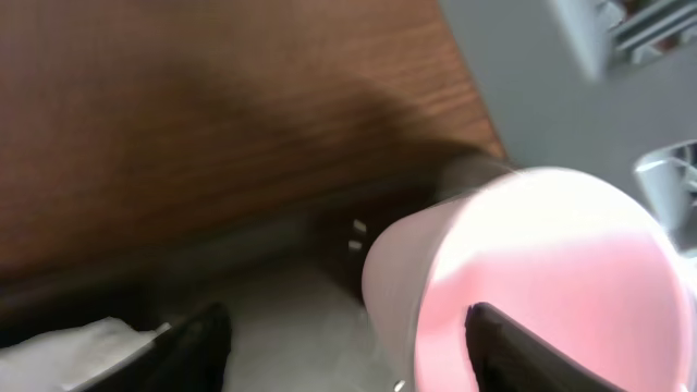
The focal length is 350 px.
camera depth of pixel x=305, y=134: 7 inches.
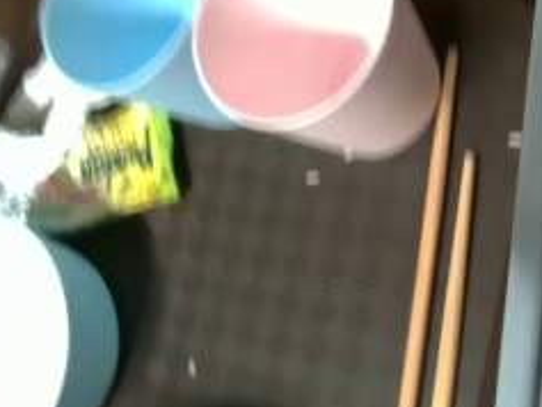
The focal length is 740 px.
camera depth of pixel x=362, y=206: 12 inches.
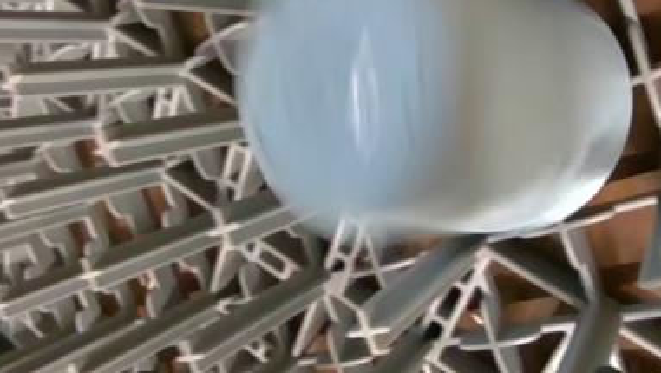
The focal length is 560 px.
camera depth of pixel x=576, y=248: 7 inches.
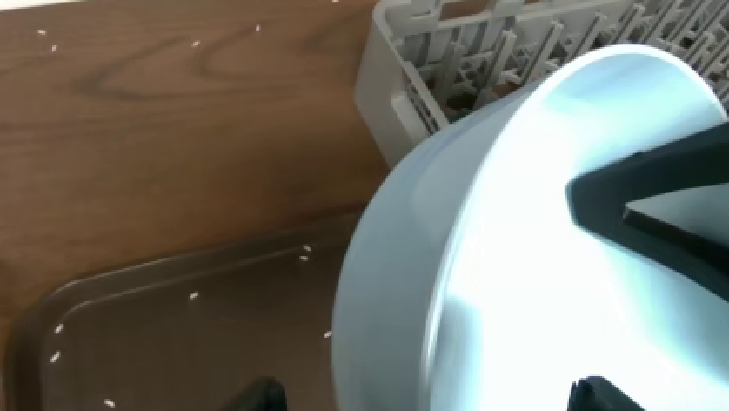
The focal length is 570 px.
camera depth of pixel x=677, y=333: 6 inches.
